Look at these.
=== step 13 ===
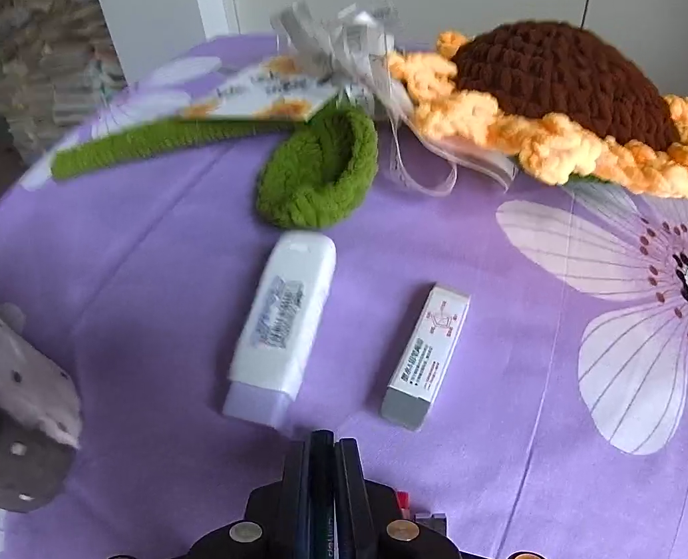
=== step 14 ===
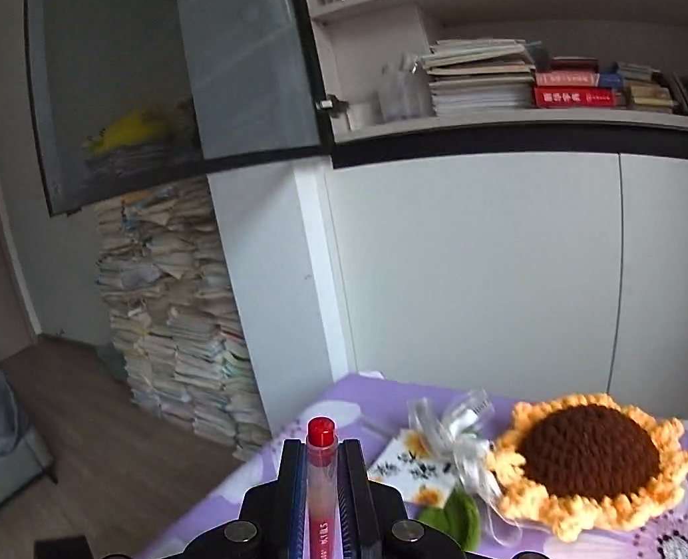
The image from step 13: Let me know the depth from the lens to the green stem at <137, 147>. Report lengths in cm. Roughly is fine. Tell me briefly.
23 cm from the camera.

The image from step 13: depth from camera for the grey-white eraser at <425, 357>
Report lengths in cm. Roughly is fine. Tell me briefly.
About 14 cm.

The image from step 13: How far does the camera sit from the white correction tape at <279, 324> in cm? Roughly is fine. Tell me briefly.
It's about 14 cm away.

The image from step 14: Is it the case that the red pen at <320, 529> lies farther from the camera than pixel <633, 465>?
nope

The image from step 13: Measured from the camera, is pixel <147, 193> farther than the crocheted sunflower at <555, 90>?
yep

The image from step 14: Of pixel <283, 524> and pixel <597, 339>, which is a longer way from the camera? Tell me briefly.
That's pixel <597, 339>.

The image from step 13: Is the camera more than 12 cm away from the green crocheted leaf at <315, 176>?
yep

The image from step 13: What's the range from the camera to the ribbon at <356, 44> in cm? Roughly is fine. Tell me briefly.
Its depth is about 19 cm.

